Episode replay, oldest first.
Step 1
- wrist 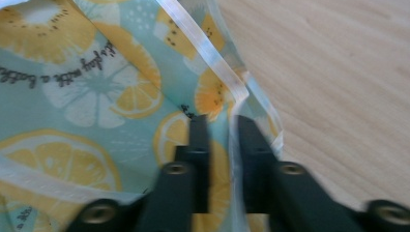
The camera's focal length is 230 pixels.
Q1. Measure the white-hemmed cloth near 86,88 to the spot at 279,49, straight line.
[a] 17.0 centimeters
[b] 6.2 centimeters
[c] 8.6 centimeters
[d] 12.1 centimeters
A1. [a] 17.0 centimeters

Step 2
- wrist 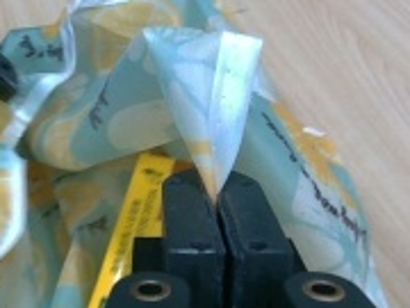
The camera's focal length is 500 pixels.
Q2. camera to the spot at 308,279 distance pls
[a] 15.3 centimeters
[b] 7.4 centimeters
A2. [b] 7.4 centimeters

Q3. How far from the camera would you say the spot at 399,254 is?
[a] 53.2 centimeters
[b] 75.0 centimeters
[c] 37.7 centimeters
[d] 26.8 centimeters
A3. [d] 26.8 centimeters

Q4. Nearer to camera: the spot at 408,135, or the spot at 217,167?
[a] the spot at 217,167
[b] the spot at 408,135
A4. [a] the spot at 217,167

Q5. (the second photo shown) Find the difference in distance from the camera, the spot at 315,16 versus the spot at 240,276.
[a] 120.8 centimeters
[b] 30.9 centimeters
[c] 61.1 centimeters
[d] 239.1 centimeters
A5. [b] 30.9 centimeters

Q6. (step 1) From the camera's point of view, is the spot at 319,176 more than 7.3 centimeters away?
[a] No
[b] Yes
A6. [b] Yes

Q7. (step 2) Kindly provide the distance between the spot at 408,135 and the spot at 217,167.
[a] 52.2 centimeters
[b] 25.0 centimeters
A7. [b] 25.0 centimeters

